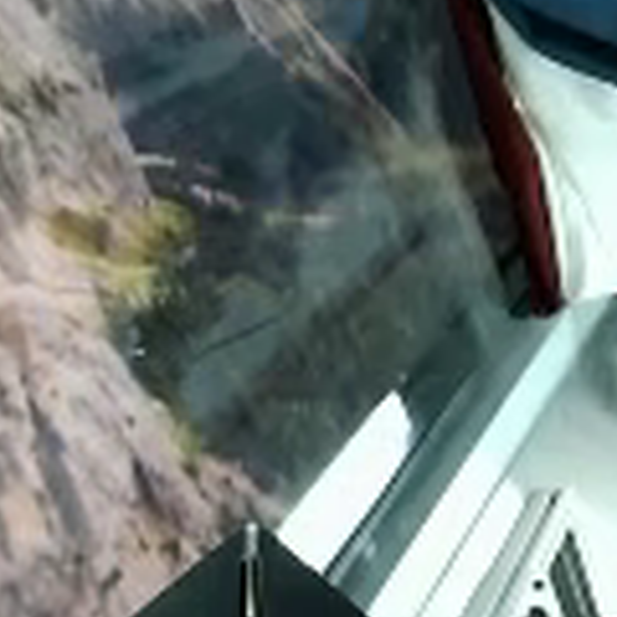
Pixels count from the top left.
- From the camera's point of view, how much farther is the surface at (326, 496) than the surface at (136, 208)?
- Close to 10.8 centimetres.
- Checking: how far is the surface at (172, 316) from my camera right now?
- It's 61.1 centimetres away.
- Could you check if the surface at (439, 408) is closer to the camera than 190 centimetres? Write 1 for yes and 0 for no.
- 1
- Seen from the camera, which is farther off, the surface at (439, 578) or the surface at (470, 156)?
- The surface at (470, 156), I'd say.
- What distance is the surface at (377, 362) from the camera at?
- About 77.2 centimetres from the camera.
